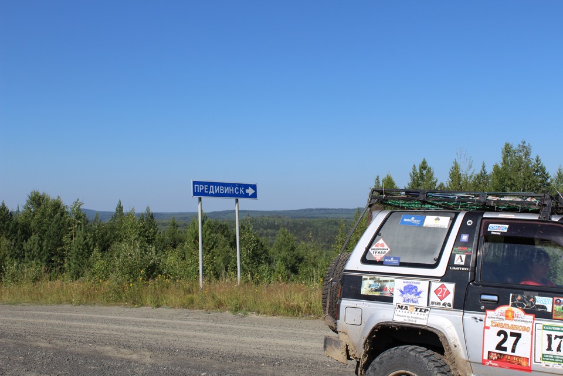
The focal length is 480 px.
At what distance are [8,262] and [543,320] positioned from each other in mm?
35767

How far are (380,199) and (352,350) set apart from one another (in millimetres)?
1690

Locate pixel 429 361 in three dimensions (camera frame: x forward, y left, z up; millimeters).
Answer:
(4223, -1315, -1533)

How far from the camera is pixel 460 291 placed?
420 centimetres

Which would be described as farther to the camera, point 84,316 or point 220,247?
point 220,247

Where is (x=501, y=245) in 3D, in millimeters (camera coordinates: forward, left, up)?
(4293, -1988, -521)

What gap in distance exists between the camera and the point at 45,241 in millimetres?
64312

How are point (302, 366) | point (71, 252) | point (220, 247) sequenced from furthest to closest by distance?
point (220, 247) > point (71, 252) > point (302, 366)

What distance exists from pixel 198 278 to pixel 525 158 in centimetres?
1229

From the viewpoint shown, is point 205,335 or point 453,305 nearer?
point 453,305

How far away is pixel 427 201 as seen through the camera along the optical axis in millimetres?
5316

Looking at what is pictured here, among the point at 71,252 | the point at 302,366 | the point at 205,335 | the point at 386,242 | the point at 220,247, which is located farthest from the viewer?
the point at 220,247

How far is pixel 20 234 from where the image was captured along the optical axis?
217 ft

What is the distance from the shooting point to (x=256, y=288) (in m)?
11.8

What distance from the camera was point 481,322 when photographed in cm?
407

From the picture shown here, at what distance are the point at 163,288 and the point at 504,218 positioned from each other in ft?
32.2

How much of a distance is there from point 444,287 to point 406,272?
14.6 inches

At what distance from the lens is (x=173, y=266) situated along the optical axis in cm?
1878

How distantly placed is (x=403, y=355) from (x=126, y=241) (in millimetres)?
21648

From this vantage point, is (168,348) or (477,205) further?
(168,348)

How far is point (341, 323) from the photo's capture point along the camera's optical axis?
473 cm

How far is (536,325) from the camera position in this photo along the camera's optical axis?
386cm

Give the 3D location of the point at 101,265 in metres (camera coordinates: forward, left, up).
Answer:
(18.08, 6.83, -2.95)
